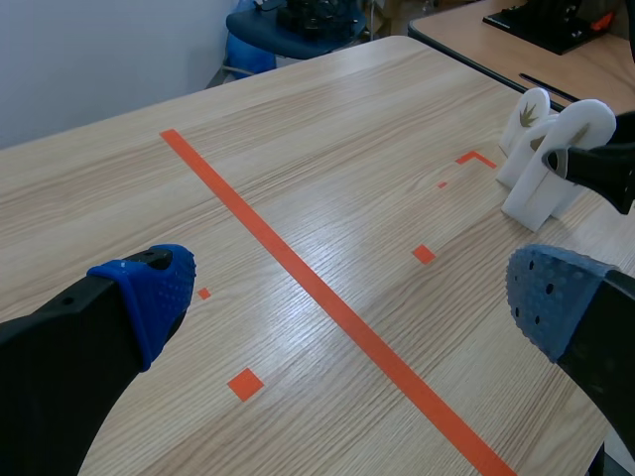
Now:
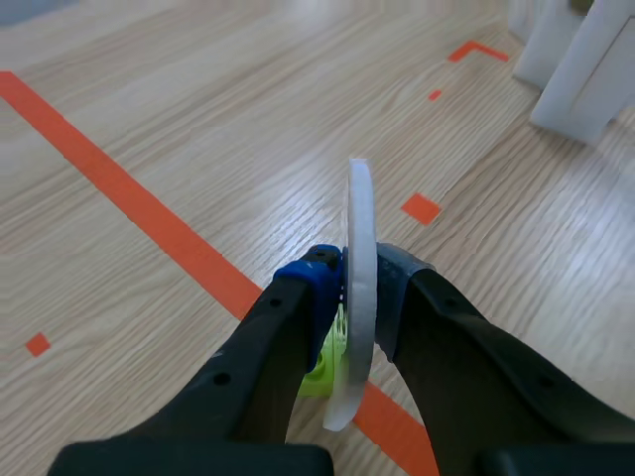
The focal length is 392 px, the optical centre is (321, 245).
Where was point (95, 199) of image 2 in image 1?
[231, 219]
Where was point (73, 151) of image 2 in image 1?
[217, 188]
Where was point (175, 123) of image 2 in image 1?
[278, 179]
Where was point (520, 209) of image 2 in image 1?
[484, 263]
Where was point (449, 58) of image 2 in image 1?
[457, 161]
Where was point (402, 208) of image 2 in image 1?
[411, 252]
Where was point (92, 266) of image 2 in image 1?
[231, 257]
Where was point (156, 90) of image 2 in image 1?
[266, 156]
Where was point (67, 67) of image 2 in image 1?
[210, 133]
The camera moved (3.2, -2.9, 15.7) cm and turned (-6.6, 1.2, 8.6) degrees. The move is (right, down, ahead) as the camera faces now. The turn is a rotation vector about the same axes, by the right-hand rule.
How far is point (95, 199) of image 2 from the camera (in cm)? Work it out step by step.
Match in image 1: (231, 219)
Lens distortion: small
Corrected for the turn = (231, 219) rotated by (6.6, -1.2, -8.6) degrees = (215, 188)
Disparity in x = 215 - 95 = 120 px
Pixels from centre = 215 - 321 = -106 px
Depth = (focal length * move right - pixels from centre * move ahead) / disparity = (392 * 3.2 - (-106) * 15.7) / 120 = (1254.4 - (-1664.2)) / 120 = 2918.6 / 120 = 24.3 cm
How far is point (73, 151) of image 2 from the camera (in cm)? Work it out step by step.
Match in image 1: (217, 188)
Lens distortion: small
Corrected for the turn = (217, 188) rotated by (6.6, -1.2, -8.6) degrees = (195, 158)
Disparity in x = 195 - 73 = 122 px
Pixels from centre = 195 - 321 = -126 px
Depth = (focal length * move right - pixels from centre * move ahead) / disparity = (392 * 3.2 - (-126) * 15.7) / 122 = (1254.4 - (-1978.2)) / 122 = 3232.6 / 122 = 26.5 cm
